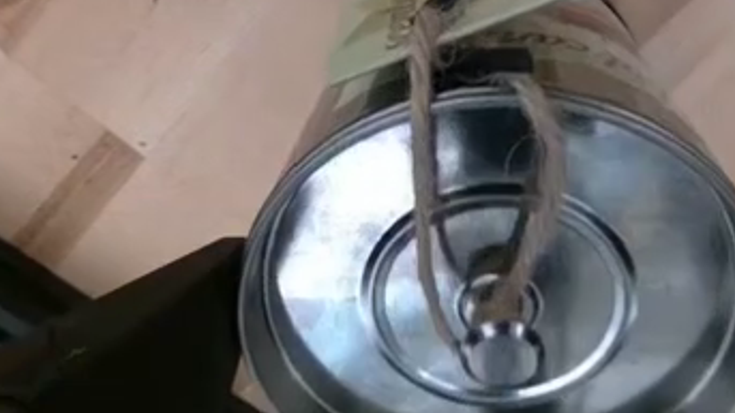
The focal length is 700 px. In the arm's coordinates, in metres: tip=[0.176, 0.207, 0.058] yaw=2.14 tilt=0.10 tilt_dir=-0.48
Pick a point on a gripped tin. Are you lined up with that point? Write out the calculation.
Gripped tin: pixel (643, 307)
Where the gripper would land: (502, 275)
Gap right in the image ≈ 0.020 m
Gap up in the image ≈ 0.001 m
Image right, in the arm's axes = (cos(yaw), sin(yaw)) = (cos(2.14), sin(2.14)) = (-0.539, 0.842)
Image up, in the arm's axes = (-sin(yaw), cos(yaw)) = (-0.842, -0.539)
Move = gap right × image right + gap up × image up = 0.020 × (-0.539, 0.842) + 0.001 × (-0.842, -0.539) = (-0.012, 0.016) m
New position = tip + move = (0.176, 0.207) + (-0.012, 0.016) = (0.164, 0.223) m
Distance to move = √((-0.012)² + 0.016²) = 0.02000 m
Lined up (within 0.02 m)? 0.02000 ≥ 0.02, so no
